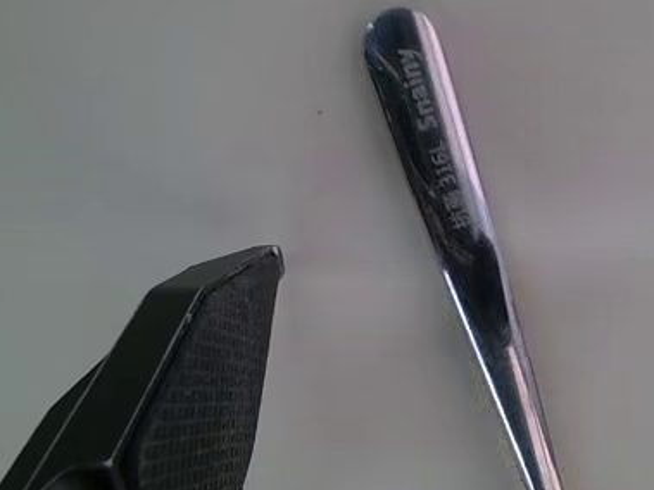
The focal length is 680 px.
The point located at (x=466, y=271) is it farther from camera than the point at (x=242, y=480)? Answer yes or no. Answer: yes
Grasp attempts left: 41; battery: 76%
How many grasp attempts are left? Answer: 41 attempts
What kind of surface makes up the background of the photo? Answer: A plain, pale grey surface
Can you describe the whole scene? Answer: A polished metal utensil handle with engraved lettering lies on the right, running off the bottom edge of the photo. A black gripper finger with a textured pad comes in from the lower left. The surface behind them is smooth, pale grey and mostly bare.
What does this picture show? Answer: A shiny metal handle with engraved markings lies on a plain pale surface, with a black gripper finger reaching in from the lower left.
